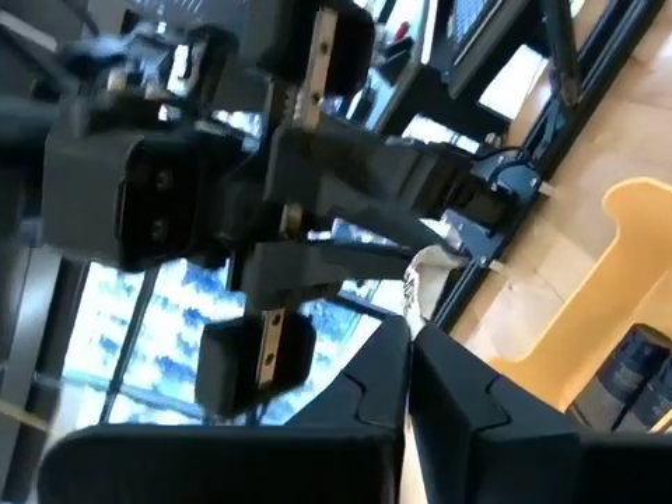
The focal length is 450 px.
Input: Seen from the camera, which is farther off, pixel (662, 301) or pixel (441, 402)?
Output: Pixel (662, 301).
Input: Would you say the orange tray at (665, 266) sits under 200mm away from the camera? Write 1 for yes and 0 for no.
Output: 0
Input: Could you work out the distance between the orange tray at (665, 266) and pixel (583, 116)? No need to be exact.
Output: 235mm.
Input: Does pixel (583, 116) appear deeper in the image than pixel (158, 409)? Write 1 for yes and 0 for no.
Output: 0
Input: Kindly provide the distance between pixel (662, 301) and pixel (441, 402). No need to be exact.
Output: 323mm.
